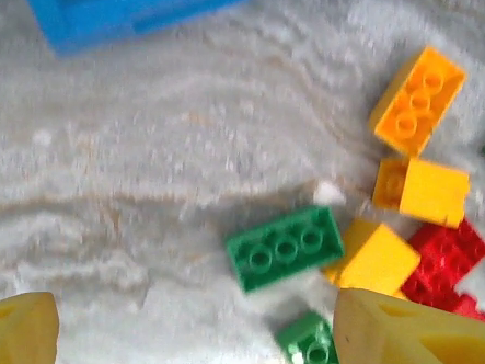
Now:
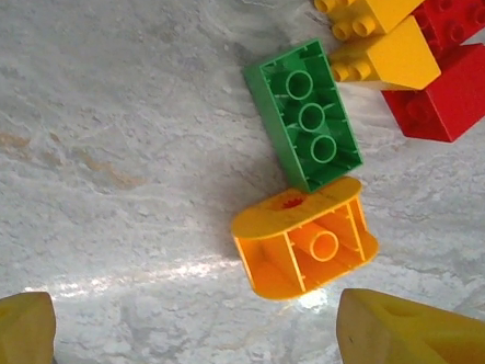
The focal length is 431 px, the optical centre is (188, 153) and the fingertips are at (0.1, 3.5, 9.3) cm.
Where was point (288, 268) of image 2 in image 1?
out of view
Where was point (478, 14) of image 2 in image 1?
[460, 265]
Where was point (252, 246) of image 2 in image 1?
out of view
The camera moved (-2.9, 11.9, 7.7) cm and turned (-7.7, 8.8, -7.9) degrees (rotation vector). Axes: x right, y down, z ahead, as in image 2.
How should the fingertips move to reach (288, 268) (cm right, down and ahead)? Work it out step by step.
Match in image 1: out of view, so can't triangulate
Depth ≈ 18.2 cm
Right of the camera = (x - centre x) × depth / focal length = (288 - 188) × 18.2 / 431 = 4.2 cm
Down from the camera = (y - centre y) × depth / focal length = (268 - 153) × 18.2 / 431 = 4.9 cm
From the fingertips = (right, down, depth) - fingertips = (4.2, 4.9, 18.2) - (0.1, 3.5, 9.3) = (4.1, 1.4, 8.9) cm
Between the fingers? no
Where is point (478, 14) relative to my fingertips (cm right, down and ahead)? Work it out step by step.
Match in image 1: (460, 265)
Lens distortion: small
With the camera's turn undone = (460, 265) rotated by (7.7, -8.8, 7.9) degrees = (357, 227)
Shift in y = 227 - 14 = 213 px
Pixels from centre = 227 - 153 = 74 px
Depth = (focal length × move down - pixels from centre × move ahead) / shift = (431 × 11.9 - 74 × 7.7) / 213 = (5128.9 - 569.8) / 213 = 4559.1 / 213 = 21.4 cm
Right of the camera ≈ 14.7 cm
Down from the camera ≈ -7.0 cm
From the fingertips = (right, down, depth) - fingertips = (14.7, -7.0, 21.4) - (0.1, 3.5, 9.3) = (14.6, -10.5, 12.1) cm
Between the fingers? no
